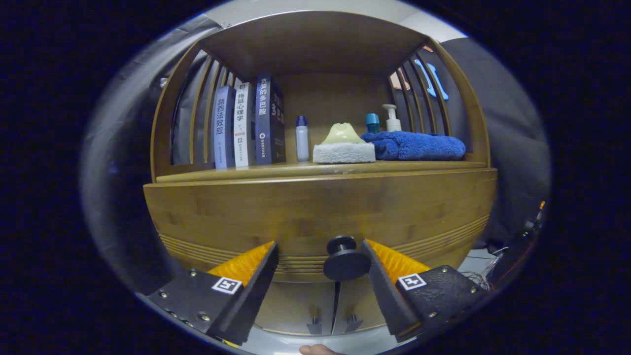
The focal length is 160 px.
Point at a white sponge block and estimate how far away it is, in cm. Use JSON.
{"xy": [333, 153], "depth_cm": 16.8}
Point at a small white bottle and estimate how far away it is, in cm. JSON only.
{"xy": [301, 122], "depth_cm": 39.7}
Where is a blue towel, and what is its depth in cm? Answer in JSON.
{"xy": [400, 146], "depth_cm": 20.8}
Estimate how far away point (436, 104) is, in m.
0.273
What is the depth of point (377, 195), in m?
0.146
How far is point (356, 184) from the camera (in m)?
0.143
